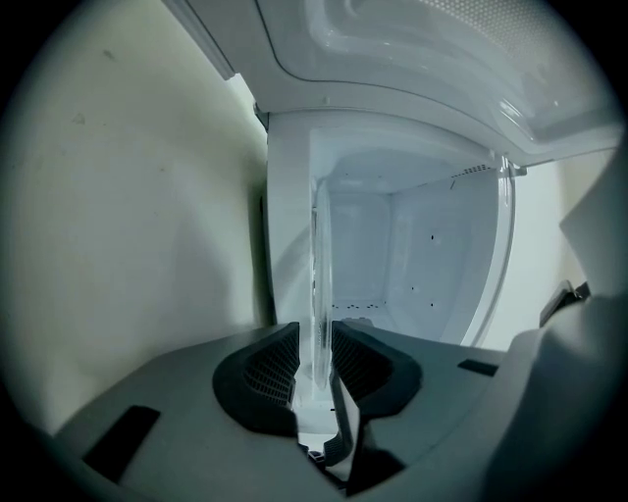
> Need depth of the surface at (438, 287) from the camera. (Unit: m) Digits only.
0.198
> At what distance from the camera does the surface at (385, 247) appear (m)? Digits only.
0.352
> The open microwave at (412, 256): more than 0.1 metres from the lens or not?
Yes.
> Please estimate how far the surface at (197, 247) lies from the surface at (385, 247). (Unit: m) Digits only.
0.373
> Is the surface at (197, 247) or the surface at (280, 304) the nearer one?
surface at (197, 247)
